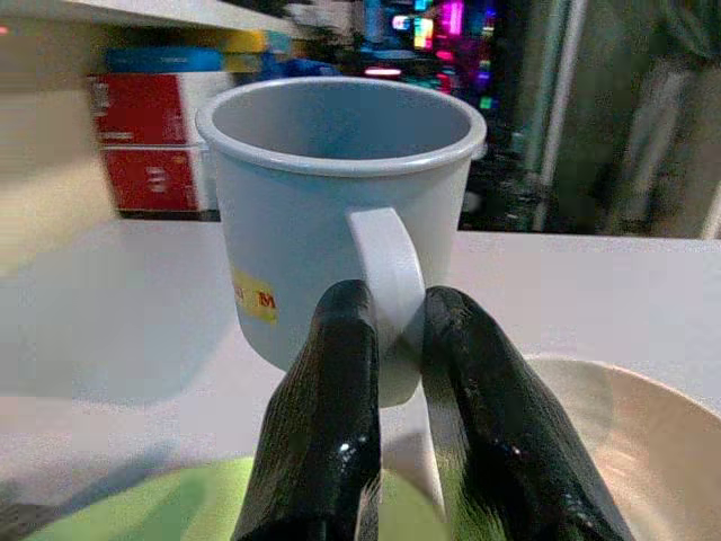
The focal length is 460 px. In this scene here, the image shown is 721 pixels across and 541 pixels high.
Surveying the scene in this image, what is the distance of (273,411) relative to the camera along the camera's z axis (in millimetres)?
67

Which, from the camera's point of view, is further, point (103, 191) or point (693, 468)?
point (103, 191)

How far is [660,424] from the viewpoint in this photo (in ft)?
0.777

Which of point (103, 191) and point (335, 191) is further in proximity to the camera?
point (103, 191)

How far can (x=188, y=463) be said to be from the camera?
270 mm

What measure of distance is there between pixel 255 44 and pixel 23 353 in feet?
2.024

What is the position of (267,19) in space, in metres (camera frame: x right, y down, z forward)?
(-0.178, -0.470, 0.865)

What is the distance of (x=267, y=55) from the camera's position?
0.751m

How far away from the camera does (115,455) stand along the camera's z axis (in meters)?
0.279

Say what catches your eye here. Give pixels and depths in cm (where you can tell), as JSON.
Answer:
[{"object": "pale blue mug", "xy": [328, 214], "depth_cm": 10.8}, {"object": "cream bowl", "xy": [585, 441]}]

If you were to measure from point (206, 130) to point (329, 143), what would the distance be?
67 millimetres

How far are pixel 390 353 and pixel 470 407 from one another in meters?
0.033

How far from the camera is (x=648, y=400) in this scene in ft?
0.800

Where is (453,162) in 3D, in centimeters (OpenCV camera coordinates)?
(2.3, -2.6, 11.5)

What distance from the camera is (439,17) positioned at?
1.053 metres

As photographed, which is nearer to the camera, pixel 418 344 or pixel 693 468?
pixel 418 344

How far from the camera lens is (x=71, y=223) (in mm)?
652

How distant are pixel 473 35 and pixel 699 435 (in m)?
1.022
